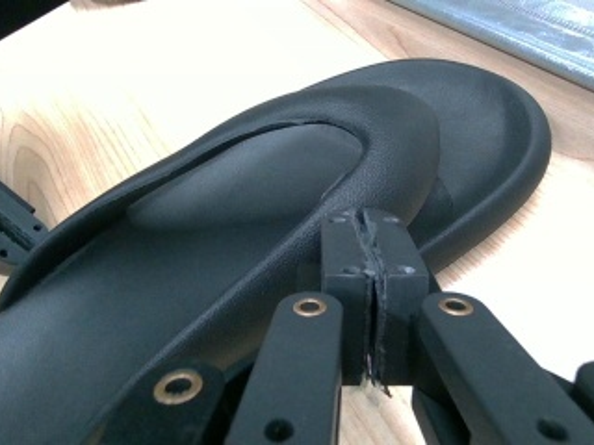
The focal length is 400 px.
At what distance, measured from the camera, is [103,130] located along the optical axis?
10.28 inches

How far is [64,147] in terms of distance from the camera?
0.26 meters

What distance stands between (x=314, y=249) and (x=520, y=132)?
4.24 inches

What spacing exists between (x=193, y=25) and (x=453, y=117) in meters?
0.22

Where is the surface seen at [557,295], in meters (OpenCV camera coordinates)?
(0.091, 0.026, 0.133)

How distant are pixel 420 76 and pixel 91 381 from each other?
0.17 meters

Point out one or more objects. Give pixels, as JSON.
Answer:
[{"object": "sandal", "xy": [240, 230]}]

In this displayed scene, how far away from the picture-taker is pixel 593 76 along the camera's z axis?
0.548ft

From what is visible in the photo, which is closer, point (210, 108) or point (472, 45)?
point (472, 45)

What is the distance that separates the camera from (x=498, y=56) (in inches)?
7.84

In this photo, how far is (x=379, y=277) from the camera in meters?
0.08

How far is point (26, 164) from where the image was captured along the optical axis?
265 millimetres

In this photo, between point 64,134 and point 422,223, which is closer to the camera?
point 422,223

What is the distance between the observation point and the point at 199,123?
0.24 metres

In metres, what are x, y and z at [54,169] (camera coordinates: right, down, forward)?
(-0.146, -0.032, 0.254)

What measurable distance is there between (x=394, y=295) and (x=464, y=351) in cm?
1.9

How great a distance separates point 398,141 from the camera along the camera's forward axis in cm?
11.4

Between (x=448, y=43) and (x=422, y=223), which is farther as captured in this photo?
(x=448, y=43)
